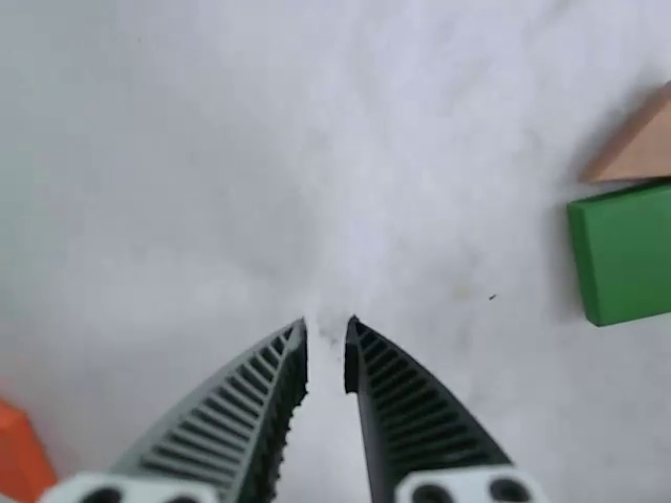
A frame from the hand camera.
closer to camera: the point at (383, 412) or the green square at (628, 253)?
Answer: The point at (383, 412)
How far apart are the point at (383, 412) and the green square at (628, 253) in real space, point to point?
Answer: ~7.8 cm
which of the point at (353, 364) and the point at (451, 334) does the camera see from farther away
Answer: The point at (451, 334)
How far away does the point at (57, 92) sit from the point where this was shot?
Answer: ~13.2 cm
If you stretched a string from the point at (620, 439) straight to the point at (57, 92), how long would it be?
Answer: ~19.2 cm
I'm wondering how far the point at (309, 234) is from the point at (353, 364).
Answer: ~4.0 cm
Is the separation between the point at (571, 279) and the camera under 7.7 cm?
Answer: No
